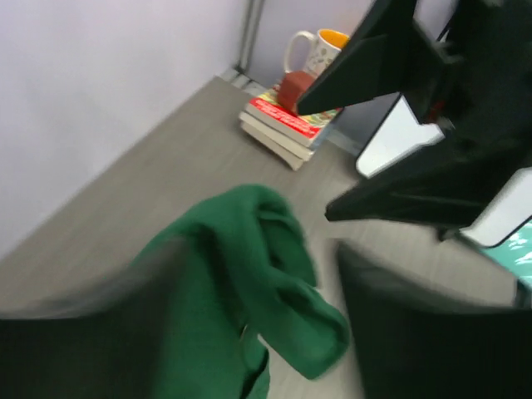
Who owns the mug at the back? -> I can't tell from the photo who owns the mug.
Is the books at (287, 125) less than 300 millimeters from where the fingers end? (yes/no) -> no
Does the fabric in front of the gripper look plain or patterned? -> Plain, with no pattern
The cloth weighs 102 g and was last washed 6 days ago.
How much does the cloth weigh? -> The cloth weighs 102 g.
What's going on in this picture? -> A dark gripper is near a bunched-up green cloth on a grey surface, with a small stack of books and a mug in the background.
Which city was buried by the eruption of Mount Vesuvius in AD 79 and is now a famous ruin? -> Pompeii was buried by the eruption of Mount Vesuvius in AD 79.
